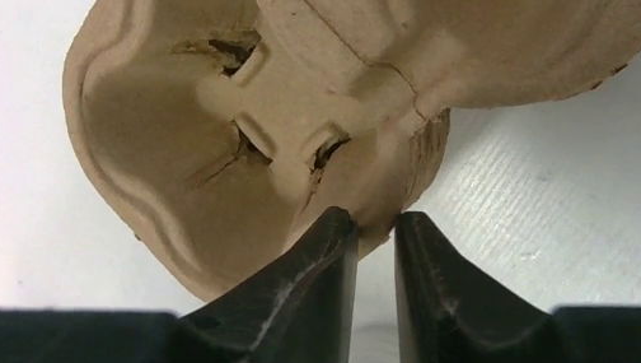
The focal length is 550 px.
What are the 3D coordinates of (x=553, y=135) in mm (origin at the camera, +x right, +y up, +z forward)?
(83, 16, 188)

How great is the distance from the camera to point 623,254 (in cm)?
18.6

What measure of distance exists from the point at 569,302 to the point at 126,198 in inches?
6.40

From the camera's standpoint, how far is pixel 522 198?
20.1 cm

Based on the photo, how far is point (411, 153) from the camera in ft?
0.46

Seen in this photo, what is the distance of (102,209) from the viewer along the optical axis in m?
0.34

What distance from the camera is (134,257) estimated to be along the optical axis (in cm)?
33.6

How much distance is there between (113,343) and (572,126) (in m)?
0.18

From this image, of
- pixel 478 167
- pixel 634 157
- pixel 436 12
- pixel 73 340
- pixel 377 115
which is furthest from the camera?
pixel 478 167

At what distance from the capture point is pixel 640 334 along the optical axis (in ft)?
0.10

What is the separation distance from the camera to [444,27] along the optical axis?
0.392ft

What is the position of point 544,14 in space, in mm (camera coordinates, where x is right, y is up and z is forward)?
(49, 36, 113)

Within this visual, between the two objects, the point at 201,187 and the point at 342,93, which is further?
the point at 201,187

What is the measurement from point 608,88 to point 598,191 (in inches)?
1.44

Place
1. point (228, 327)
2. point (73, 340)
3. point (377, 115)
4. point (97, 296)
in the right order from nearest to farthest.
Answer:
1. point (73, 340)
2. point (228, 327)
3. point (377, 115)
4. point (97, 296)

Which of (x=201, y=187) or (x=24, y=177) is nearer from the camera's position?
(x=201, y=187)

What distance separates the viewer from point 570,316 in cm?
3.3

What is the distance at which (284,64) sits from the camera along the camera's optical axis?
158 millimetres

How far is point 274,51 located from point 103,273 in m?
0.25

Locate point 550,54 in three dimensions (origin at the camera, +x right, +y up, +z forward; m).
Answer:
(0.049, 0.027, 0.112)

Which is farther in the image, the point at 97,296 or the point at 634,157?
the point at 97,296

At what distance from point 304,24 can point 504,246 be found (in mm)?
128

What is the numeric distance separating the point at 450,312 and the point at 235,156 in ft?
0.43
